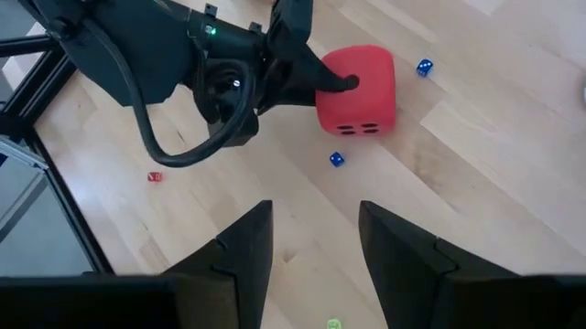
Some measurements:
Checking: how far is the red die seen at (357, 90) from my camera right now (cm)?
The red die seen at (357, 90) sits about 28.8 cm away.
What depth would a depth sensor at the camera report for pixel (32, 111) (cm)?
Roughly 57.3 cm from the viewpoint.
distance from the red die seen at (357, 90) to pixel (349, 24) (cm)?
That's roughly 15.5 cm.
